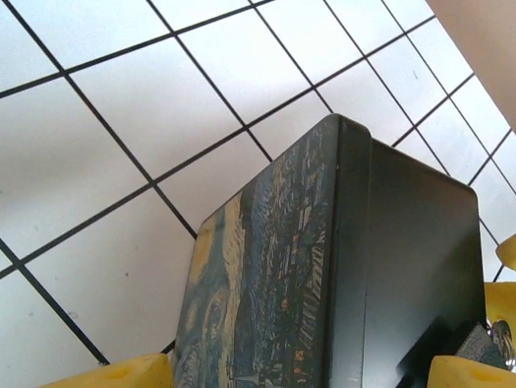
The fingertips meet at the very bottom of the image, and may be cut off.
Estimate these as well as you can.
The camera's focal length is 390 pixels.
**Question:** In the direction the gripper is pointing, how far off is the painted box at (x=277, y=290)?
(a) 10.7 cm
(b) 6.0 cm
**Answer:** b

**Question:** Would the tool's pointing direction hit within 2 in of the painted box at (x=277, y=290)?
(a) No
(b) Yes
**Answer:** b

